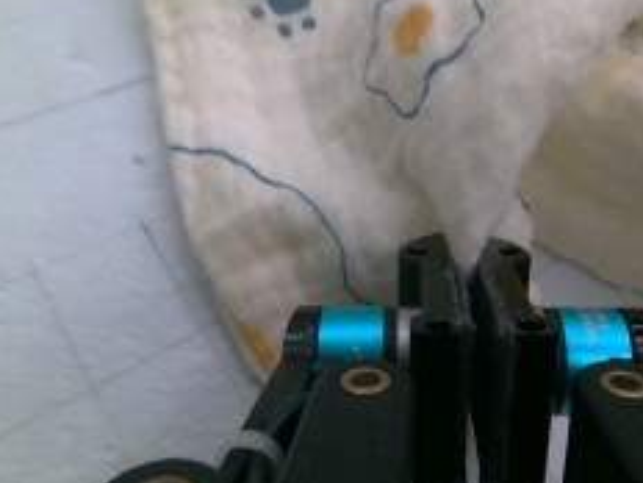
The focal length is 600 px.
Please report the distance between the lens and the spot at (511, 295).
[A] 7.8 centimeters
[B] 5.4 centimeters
[A]
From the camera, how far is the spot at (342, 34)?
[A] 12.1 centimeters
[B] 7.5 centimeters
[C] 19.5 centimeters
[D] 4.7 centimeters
[A]
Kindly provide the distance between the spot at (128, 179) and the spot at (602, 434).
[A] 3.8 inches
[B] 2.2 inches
[A]
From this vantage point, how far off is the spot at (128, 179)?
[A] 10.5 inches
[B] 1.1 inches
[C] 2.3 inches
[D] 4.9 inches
[D]
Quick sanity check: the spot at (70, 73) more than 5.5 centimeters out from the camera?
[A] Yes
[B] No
[A]
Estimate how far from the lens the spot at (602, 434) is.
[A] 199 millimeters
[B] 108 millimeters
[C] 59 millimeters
[C]
